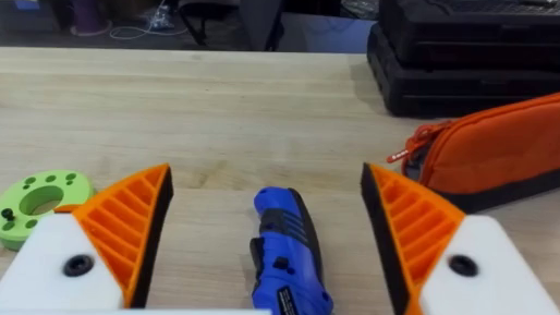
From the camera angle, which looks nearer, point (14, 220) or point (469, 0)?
point (14, 220)

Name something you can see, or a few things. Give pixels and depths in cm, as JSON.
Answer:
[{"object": "lime-green disc", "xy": [38, 202], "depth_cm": 37.4}, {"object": "blue screwdriver", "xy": [285, 263], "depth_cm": 28.6}]

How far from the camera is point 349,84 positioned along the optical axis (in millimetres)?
560

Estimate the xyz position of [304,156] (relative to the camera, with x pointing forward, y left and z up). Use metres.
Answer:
(0.440, -0.027, 0.001)

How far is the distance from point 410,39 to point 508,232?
22.4 centimetres

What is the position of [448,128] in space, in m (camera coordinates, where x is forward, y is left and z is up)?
(0.349, -0.145, 0.025)

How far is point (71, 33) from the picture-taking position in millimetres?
2833

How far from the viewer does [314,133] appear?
1.555 ft

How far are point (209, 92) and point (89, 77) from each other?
0.184m

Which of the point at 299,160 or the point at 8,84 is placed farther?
the point at 8,84

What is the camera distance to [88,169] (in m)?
0.419

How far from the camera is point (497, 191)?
0.373 m

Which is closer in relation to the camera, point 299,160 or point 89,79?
point 299,160

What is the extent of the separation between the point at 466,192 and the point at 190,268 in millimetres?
250

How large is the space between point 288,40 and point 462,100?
0.953 meters

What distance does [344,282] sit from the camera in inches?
12.67

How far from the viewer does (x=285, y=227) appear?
1.037ft

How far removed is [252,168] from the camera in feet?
1.393
